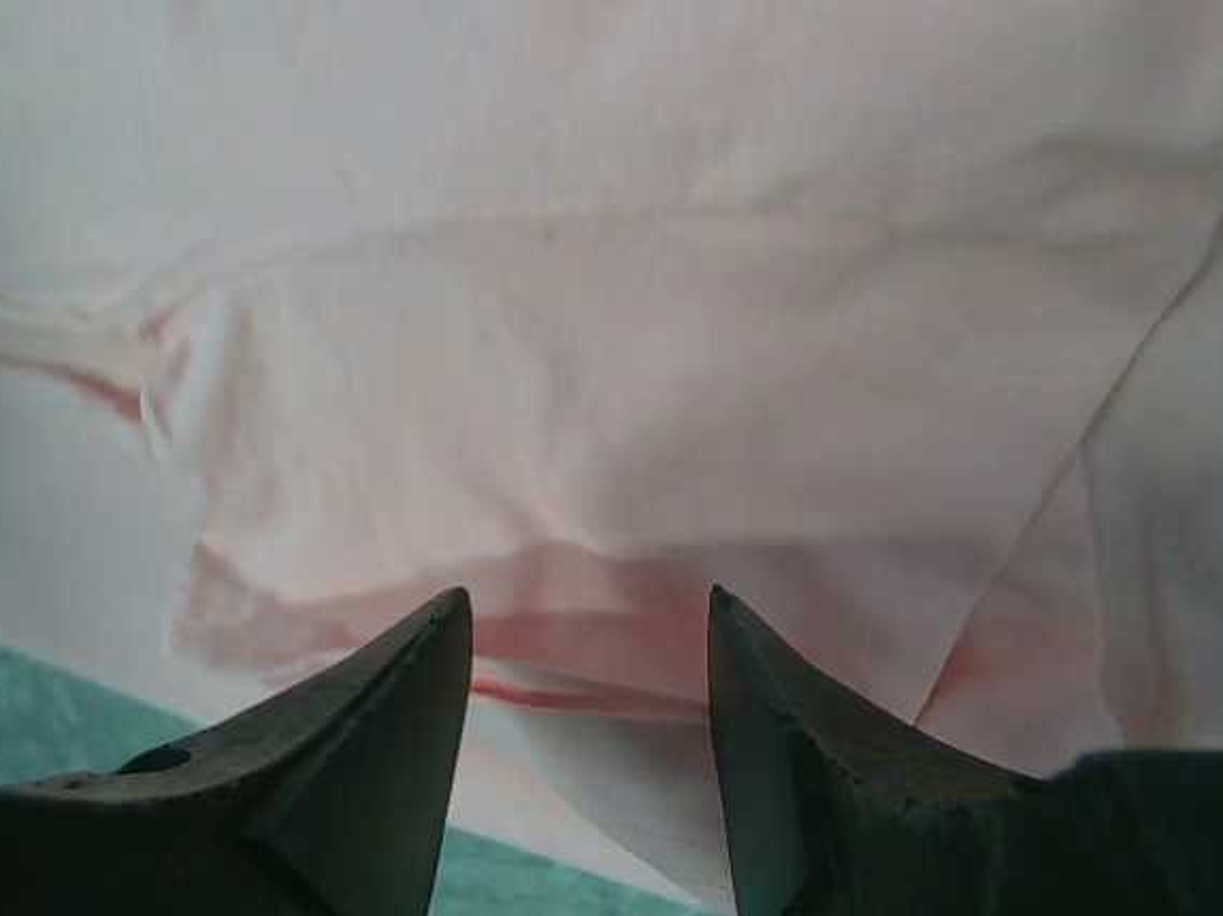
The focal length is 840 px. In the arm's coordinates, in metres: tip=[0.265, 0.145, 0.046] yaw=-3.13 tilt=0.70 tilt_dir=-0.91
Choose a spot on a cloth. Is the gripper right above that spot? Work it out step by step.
Cloth: pixel (331, 309)
Where the gripper would land: (666, 546)
Error right in the image ≈ -0.085 m
Error up in the image ≈ 0.045 m
Image right, in the arm's axes = (cos(yaw), sin(yaw)) = (cos(-3.13), sin(-3.13)) = (-1.000, -0.012)
Image up, in the arm's axes = (-sin(yaw), cos(yaw)) = (0.012, -1.000)
Move = error right × image right + error up × image up = -0.085 × (-1.000, -0.012) + 0.045 × (0.012, -1.000) = (0.086, -0.044) m
Goal = tip + move = (0.265, 0.145) + (0.086, -0.044) = (0.351, 0.101) m
Distance to move = √(0.086² + (-0.044)²) = 0.097 m
Lined up (within 0.02 m)? 0.097 ≥ 0.02, so no
